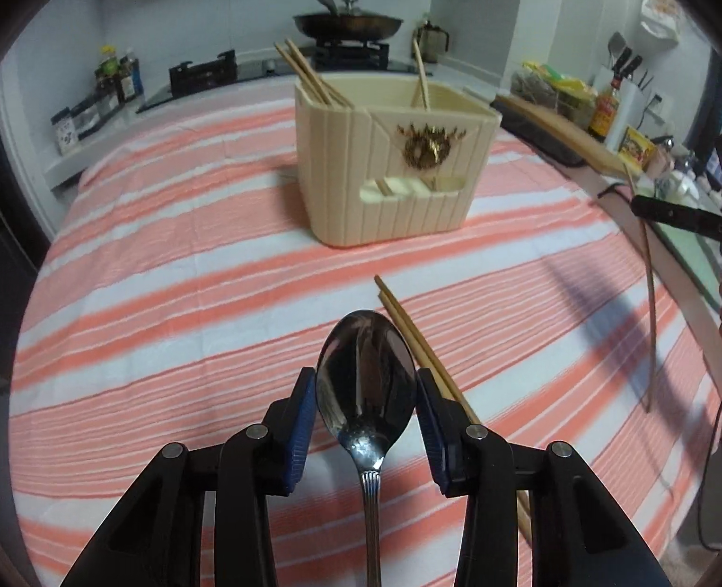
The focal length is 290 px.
[request] Does pixel <150, 329> lie farther from the camera than pixel <571, 121>? True or false?
[reply] False
[request] Pixel <606, 339> — depth? Use millimeters. No need to be exact. Digits only.
[reply] 213
[request] Is pixel <223, 426> nearer the camera than pixel <132, 262> is? True or false?
[reply] True
[request] What distance separates pixel <132, 262> from pixel <223, 426>? Use millimeters. No need to be exact. Digits only.
[reply] 197
[request] Q: distance between pixel <571, 121> and pixel <340, 262>? Use millimeters. No need to be exact. Digits only.
[reply] 872
[request] What distance is pixel <340, 262> from the camera at? Use millimeters. No need to be exact. Digits only.
[reply] 242
